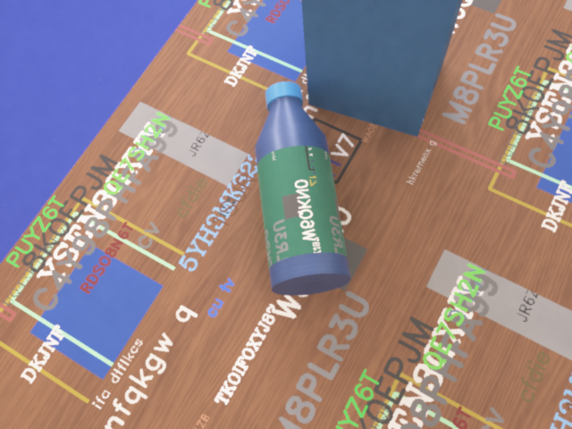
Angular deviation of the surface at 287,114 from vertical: 64 deg
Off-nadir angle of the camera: 21 deg
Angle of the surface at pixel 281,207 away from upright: 63 deg
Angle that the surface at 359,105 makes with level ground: 90 deg
